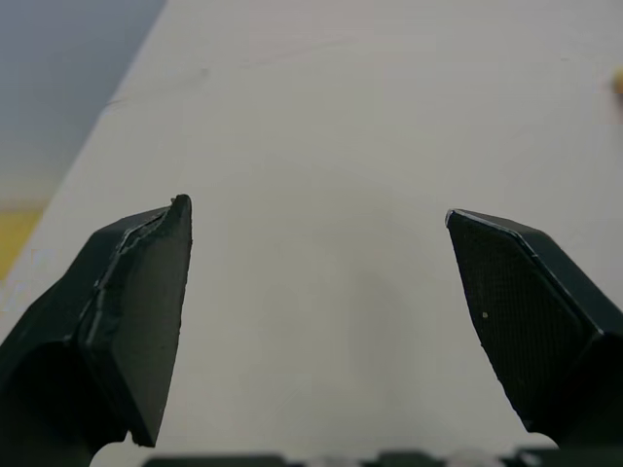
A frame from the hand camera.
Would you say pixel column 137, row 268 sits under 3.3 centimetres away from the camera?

No

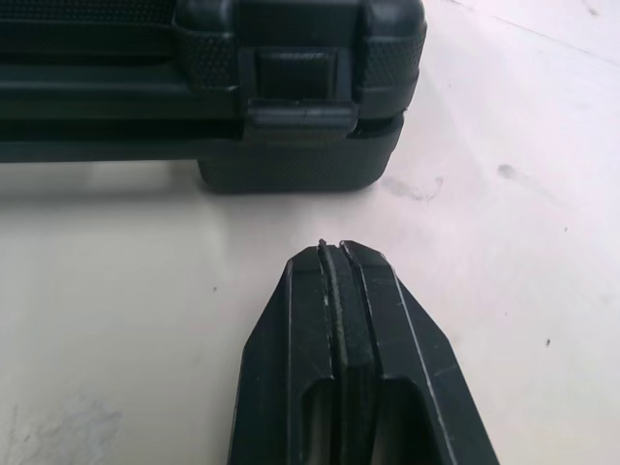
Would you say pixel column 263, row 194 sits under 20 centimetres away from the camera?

Yes

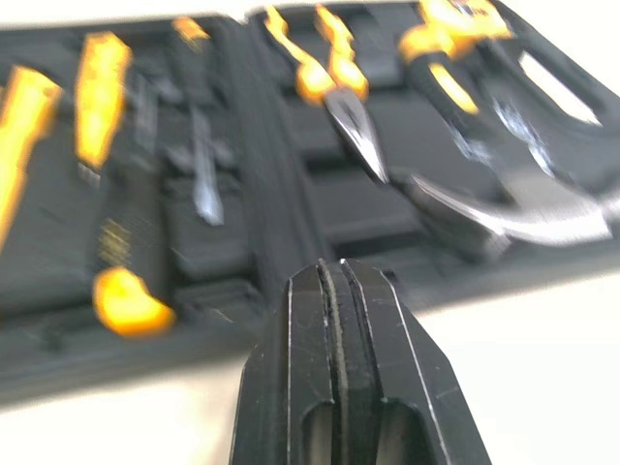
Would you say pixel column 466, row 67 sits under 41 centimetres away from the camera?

Yes

